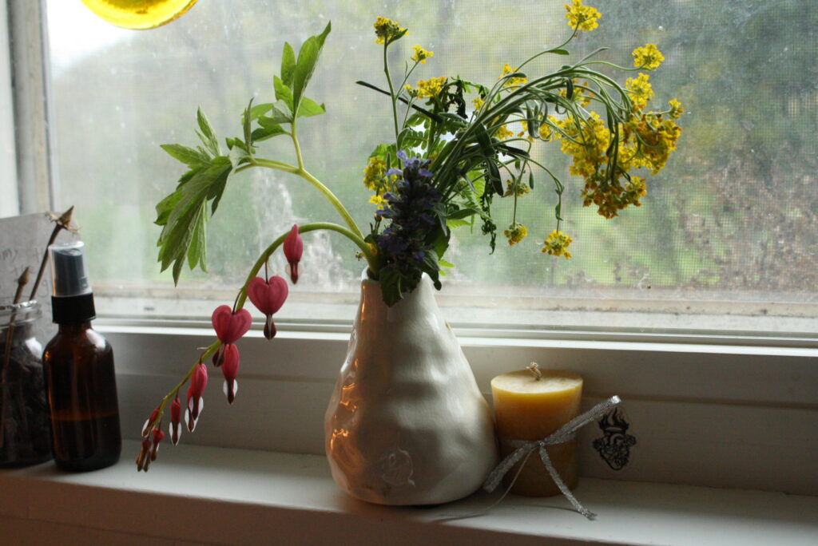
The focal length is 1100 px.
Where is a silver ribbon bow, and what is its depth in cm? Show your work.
Position in the image: (543, 452)
Endpoints: (489, 491), (620, 401)
Size in the image = √((620 − 489)² + (491 − 401)²) = 159 px
True size ≈ 7.9 cm
Depth = focal length × true size / size in the image = 1100 × 7.9 / 159 = 54.7 cm
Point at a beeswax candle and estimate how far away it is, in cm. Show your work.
Position in the image: (538, 421)
Endpoints: (533, 365), (542, 496)
Size in the image = √((542 − 533)² + (496 − 365)²) = 131 px
True size ≈ 6.6 cm
Depth = focal length × true size / size in the image = 1100 × 6.6 / 131 = 55.4 cm
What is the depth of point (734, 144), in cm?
57.3
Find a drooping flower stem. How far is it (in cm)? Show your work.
Position in the image: (243, 297)
Endpoints: (146, 428), (343, 227)
Size in the image = √((343 − 146)² + (428 − 227)²) = 281 px
True size ≈ 13.2 cm
Depth = focal length × true size / size in the image = 1100 × 13.2 / 281 = 51.7 cm
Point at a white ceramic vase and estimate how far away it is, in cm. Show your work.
Position in the image: (407, 406)
Endpoints: (376, 282), (418, 503)
Size in the image = √((418 − 376)² + (503 − 282)²) = 225 px
True size ≈ 10.9 cm
Depth = focal length × true size / size in the image = 1100 × 10.9 / 225 = 53.3 cm
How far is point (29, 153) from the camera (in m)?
0.701
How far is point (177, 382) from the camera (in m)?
0.657
